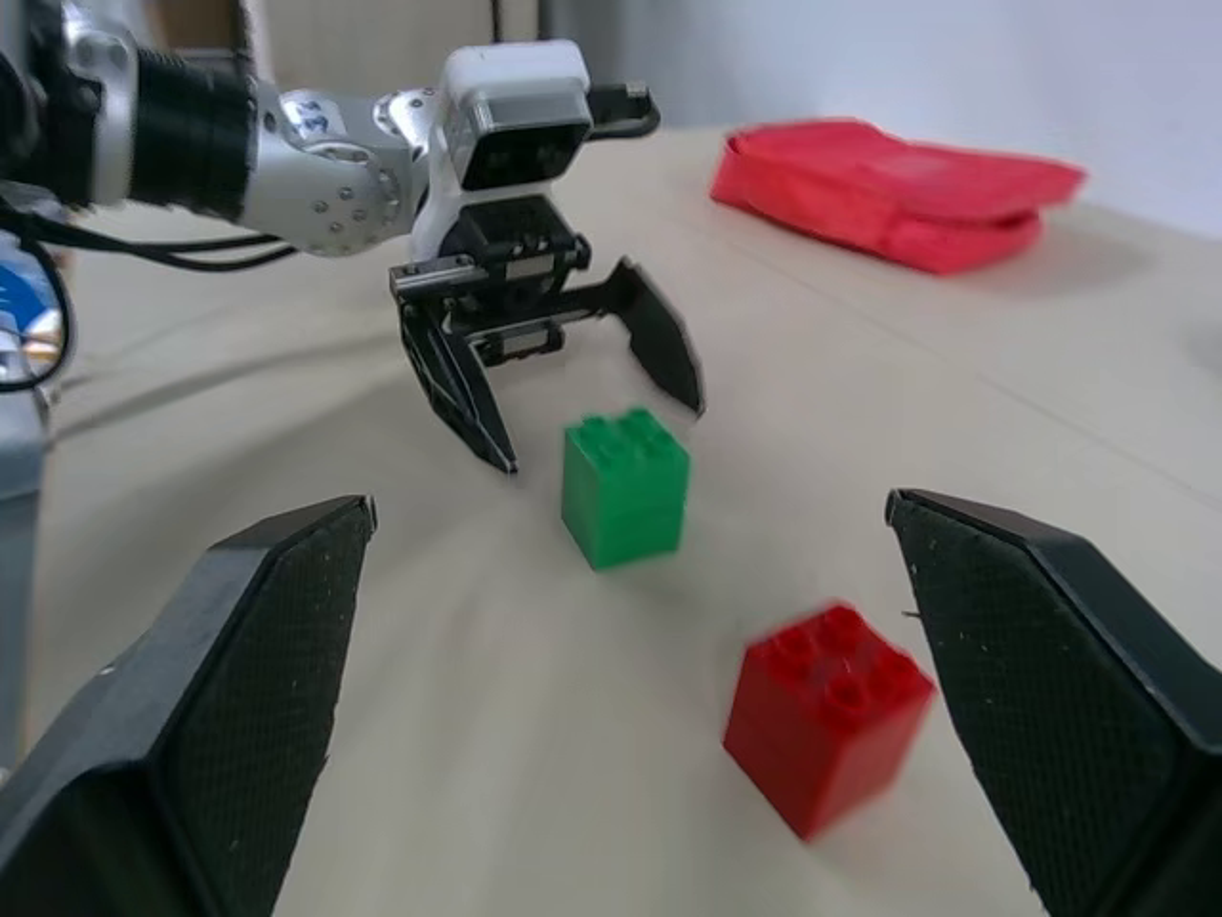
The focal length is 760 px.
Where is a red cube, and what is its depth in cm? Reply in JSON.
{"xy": [827, 713], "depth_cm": 15.4}
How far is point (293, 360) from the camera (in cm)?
34.5
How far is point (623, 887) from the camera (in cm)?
15.6
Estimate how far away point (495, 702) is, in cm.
19.4
